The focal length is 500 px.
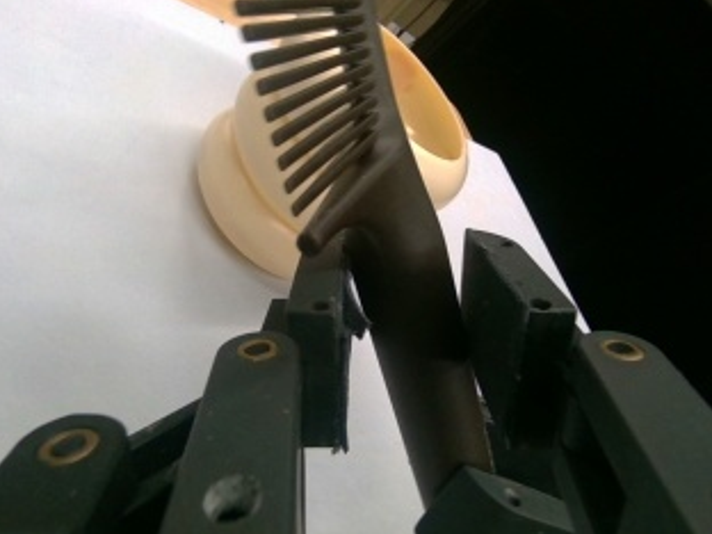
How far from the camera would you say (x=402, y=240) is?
0.307 ft

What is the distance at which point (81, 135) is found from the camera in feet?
0.68

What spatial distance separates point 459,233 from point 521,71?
43.32 inches

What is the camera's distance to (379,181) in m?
0.09

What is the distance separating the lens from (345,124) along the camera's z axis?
89 millimetres

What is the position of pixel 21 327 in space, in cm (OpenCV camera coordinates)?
(-10.8, 2.0, 15.8)

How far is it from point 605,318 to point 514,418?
3.924 feet

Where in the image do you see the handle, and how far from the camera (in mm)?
(416, 336), 96 mm

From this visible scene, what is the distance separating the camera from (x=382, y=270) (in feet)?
0.31

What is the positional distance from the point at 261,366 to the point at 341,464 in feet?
0.55

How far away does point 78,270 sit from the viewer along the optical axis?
180mm

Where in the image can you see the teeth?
(318, 106)

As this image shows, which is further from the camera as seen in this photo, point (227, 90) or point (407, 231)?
point (227, 90)

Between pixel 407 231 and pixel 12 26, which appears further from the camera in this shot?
pixel 12 26

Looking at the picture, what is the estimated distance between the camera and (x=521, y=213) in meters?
0.57

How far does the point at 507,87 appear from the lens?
136.7 centimetres

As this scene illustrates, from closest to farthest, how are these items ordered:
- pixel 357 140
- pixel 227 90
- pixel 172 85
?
1. pixel 357 140
2. pixel 172 85
3. pixel 227 90

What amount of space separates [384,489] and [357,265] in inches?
6.67

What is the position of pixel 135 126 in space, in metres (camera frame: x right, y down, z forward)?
(-0.104, -0.066, 0.232)
